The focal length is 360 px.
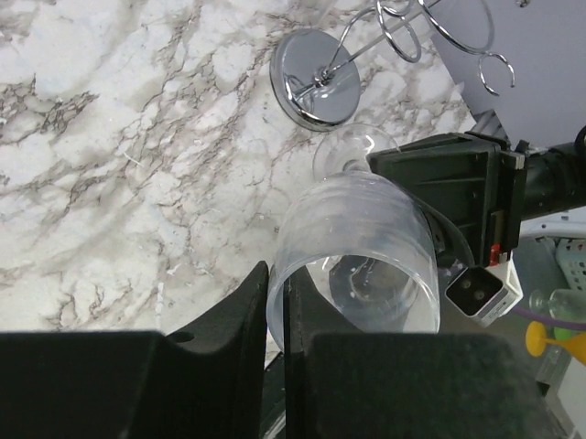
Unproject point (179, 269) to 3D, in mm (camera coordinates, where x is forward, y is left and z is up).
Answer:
(419, 137, -53)

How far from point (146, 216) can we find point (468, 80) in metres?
0.660

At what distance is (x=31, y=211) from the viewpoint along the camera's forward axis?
353 mm

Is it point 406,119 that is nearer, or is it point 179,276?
point 179,276

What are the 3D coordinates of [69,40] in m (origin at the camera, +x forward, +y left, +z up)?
(0.379, 0.242, 0.196)

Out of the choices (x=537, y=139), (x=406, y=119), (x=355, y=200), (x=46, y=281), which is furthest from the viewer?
(x=537, y=139)

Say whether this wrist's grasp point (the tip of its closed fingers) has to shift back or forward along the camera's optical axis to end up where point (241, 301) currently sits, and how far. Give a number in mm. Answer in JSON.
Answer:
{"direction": "back", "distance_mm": 51}

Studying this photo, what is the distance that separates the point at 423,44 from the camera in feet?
2.147

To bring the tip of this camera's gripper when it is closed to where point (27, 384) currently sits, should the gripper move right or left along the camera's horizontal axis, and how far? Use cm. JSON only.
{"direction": "left", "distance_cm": 1.6}

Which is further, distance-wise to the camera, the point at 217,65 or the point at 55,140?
the point at 217,65

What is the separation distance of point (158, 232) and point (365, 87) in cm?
39.4

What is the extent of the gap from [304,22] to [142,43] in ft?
0.786

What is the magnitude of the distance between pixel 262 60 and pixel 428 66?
0.341 metres

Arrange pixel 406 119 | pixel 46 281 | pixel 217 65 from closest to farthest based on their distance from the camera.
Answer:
pixel 46 281 < pixel 217 65 < pixel 406 119

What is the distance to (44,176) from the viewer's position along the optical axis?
0.360 meters

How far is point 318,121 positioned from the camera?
0.511 m

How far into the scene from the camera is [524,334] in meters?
0.739

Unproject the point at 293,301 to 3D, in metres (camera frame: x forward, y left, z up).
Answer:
(0.099, 0.001, -0.021)

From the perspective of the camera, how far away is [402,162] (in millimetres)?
261

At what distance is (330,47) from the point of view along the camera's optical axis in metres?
0.524

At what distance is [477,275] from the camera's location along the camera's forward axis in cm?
31.9

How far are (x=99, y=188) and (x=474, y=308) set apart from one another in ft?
1.279

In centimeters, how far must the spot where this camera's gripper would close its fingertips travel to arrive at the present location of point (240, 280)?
31.7

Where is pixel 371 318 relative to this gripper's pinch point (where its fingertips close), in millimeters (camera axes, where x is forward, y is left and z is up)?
(6, -40, -22)

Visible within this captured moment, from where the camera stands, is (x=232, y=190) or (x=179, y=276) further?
(x=232, y=190)

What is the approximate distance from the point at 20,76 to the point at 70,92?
44 mm

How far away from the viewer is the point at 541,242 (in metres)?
0.790
